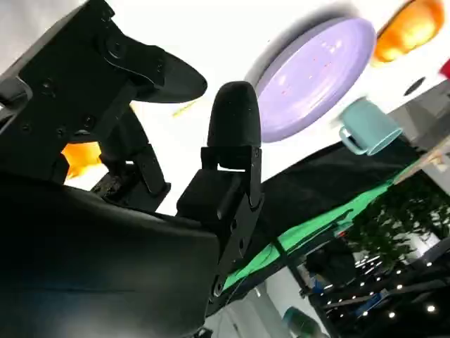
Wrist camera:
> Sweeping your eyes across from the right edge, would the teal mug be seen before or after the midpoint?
before
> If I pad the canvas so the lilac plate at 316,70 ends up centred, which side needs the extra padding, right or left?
right
